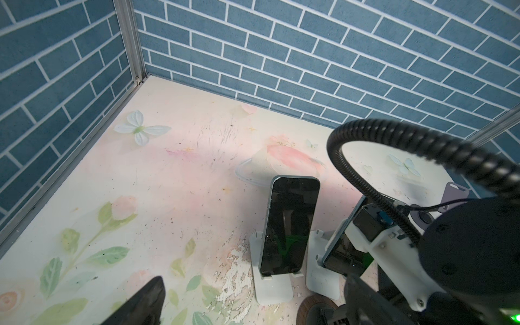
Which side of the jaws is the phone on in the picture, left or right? right
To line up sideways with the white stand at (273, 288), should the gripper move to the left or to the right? right
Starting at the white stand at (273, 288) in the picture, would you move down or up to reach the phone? up
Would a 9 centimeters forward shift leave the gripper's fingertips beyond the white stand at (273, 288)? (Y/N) N.
